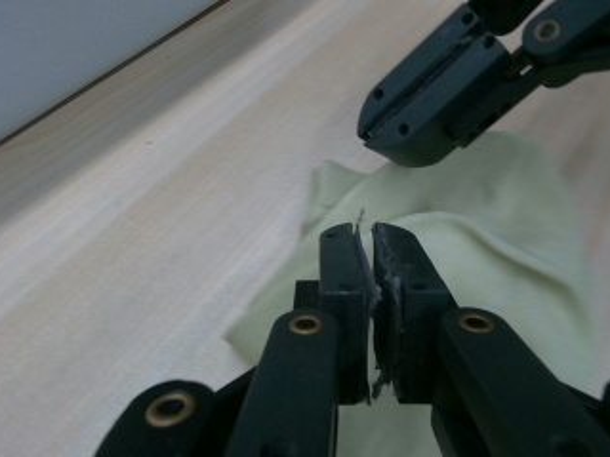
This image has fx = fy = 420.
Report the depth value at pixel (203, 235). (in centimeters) about 14.7 cm
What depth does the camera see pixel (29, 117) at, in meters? about 0.160 m
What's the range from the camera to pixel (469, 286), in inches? about 5.2 in
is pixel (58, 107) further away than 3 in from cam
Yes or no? yes
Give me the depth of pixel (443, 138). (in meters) about 0.105 m
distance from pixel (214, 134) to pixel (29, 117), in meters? about 0.067 m
